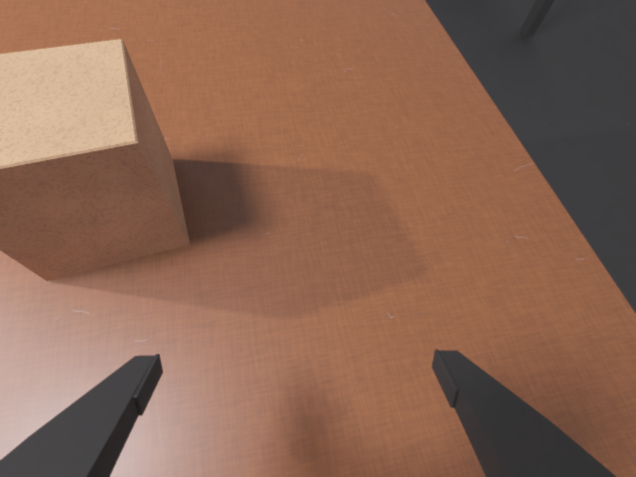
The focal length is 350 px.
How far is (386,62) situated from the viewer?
346 millimetres

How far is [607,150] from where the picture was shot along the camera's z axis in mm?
1196

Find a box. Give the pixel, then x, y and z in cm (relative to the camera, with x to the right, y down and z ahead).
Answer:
(82, 162), at (-10.1, -3.3, 15.1)

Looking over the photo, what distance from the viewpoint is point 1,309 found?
0.202m

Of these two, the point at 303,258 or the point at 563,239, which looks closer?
the point at 303,258

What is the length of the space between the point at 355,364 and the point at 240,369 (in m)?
0.064

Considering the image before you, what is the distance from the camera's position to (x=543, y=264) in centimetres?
24.2

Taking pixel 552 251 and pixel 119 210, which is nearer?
pixel 119 210

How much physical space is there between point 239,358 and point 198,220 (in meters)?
0.099

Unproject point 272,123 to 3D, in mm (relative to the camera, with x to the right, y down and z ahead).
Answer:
(-38, -96, 293)

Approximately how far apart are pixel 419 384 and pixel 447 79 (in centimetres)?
28.2

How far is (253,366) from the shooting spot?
0.196 m

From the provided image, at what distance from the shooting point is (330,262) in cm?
23.1

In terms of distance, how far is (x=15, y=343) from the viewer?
0.194 m

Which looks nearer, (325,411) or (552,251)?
(325,411)

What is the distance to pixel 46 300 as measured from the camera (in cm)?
20.6

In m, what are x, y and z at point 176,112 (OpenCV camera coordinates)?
(-0.117, -0.104, 0.291)

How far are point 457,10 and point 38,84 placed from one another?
1.888 metres
